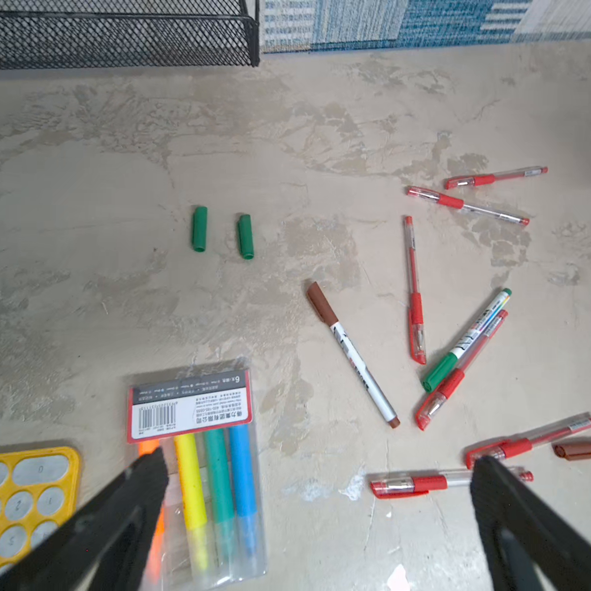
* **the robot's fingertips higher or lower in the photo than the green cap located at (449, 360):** Lower.
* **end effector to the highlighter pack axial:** 12.4 cm.
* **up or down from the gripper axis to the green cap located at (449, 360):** Down.
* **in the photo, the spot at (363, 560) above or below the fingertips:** Below.
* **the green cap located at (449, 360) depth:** 31.2 cm.
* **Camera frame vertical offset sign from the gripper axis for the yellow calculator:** Down.
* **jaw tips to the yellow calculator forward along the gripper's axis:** 8.0 cm.
